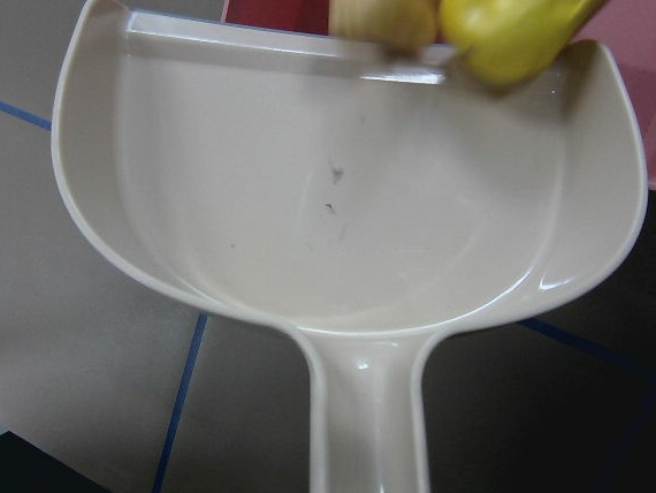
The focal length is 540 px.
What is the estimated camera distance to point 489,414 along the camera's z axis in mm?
473

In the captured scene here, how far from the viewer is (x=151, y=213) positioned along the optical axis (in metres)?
0.226

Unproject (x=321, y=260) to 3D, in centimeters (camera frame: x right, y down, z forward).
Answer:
(-0.3, 0.6, 23.0)

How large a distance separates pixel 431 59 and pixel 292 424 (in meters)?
0.401

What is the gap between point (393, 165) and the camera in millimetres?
248

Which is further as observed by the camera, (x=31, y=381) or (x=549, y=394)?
(x=31, y=381)

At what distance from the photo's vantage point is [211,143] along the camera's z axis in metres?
0.245

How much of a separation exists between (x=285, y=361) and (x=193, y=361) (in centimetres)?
10.8

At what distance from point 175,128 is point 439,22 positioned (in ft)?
0.435

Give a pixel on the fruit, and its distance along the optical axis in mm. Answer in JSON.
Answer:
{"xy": [523, 13], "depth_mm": 221}

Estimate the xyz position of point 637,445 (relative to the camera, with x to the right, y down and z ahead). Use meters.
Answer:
(0.252, 0.162, 0.436)

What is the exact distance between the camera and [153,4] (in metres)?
0.515

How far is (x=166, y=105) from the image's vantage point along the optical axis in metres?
0.248

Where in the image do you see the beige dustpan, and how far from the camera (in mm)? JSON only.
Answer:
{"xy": [363, 215], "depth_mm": 240}

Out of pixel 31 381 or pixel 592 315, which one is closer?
pixel 592 315

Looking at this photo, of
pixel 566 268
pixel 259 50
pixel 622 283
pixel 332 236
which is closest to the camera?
pixel 566 268

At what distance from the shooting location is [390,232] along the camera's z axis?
23.8 centimetres

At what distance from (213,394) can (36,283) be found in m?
0.253

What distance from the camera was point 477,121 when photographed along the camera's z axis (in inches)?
10.04
